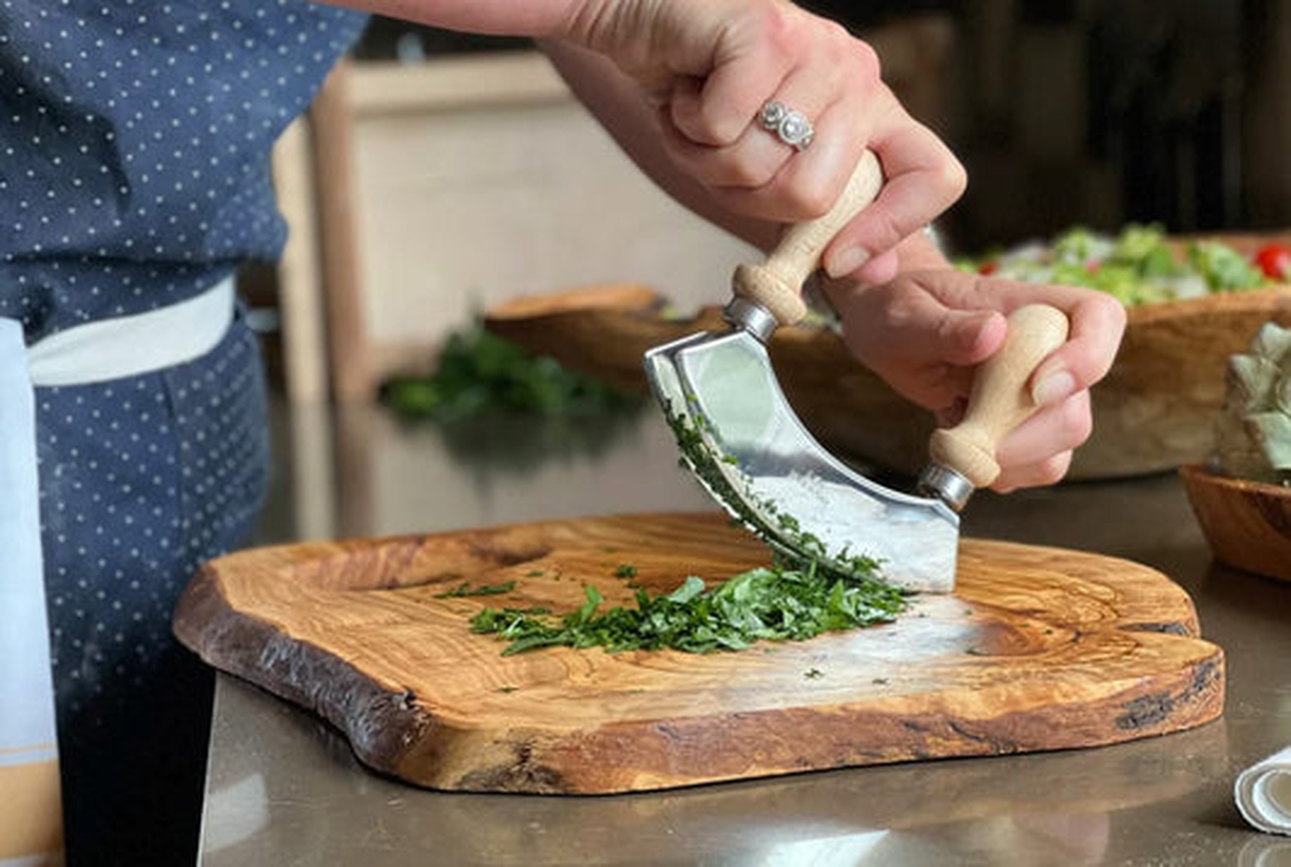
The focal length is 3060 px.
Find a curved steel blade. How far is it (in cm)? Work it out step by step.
Location: (790, 468)
Endpoints: (647, 352), (948, 589)
Size in pixels = √((948 − 647)² + (589 − 352)²) = 383 px
Real size ≈ 16.6 cm
Distance = focal length × real size ÷ size in pixels = 3060 × 16.6 ÷ 383 = 132.6 cm
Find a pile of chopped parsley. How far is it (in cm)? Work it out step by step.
Location: (708, 613)
Endpoints: (475, 628), (907, 599)
Size in pixels = √((907 − 475)² + (628 − 599)²) = 433 px
Real size ≈ 18.2 cm
Distance = focal length × real size ÷ size in pixels = 3060 × 18.2 ÷ 433 = 128.6 cm
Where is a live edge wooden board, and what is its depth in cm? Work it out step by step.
Location: (691, 703)
Endpoints: (175, 630), (1221, 674)
Size in pixels = √((1221 − 175)² + (674 − 630)²) = 1047 px
Real size ≈ 41.8 cm
Distance = focal length × real size ÷ size in pixels = 3060 × 41.8 ÷ 1047 = 122.2 cm
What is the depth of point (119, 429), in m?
1.551
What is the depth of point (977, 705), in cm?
117.1
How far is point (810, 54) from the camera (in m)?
1.294
